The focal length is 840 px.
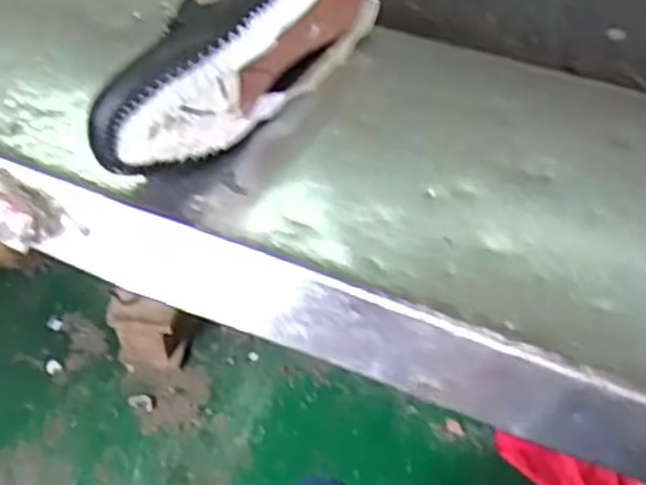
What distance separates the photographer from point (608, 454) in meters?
0.444

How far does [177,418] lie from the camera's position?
116.8cm

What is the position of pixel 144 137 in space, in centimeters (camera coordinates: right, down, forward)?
(-10.1, -5.9, 46.4)

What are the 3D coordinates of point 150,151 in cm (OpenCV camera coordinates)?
(-9.9, -5.2, 47.2)

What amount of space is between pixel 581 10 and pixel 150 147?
1.273ft

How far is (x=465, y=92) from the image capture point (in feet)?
1.817

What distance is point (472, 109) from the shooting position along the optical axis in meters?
0.545

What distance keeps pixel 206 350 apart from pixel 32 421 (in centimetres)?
27.0

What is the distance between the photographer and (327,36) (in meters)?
0.560

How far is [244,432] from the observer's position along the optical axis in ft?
3.791

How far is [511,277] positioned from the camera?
0.469m

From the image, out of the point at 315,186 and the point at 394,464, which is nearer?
the point at 315,186

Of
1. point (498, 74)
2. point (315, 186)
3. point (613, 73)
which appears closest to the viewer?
point (315, 186)

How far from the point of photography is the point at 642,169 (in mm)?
514

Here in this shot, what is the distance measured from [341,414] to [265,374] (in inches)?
4.91

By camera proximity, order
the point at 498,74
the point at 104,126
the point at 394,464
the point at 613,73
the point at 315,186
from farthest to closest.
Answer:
the point at 394,464 → the point at 613,73 → the point at 498,74 → the point at 315,186 → the point at 104,126

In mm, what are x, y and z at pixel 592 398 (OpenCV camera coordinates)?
(132, 77, 432)

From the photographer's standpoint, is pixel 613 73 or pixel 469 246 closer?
pixel 469 246

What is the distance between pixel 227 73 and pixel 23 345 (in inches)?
35.05

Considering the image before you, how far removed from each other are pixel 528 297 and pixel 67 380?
90.3 cm

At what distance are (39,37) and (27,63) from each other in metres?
0.026

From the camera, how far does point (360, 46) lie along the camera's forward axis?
0.584 m

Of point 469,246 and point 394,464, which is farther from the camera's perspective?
point 394,464
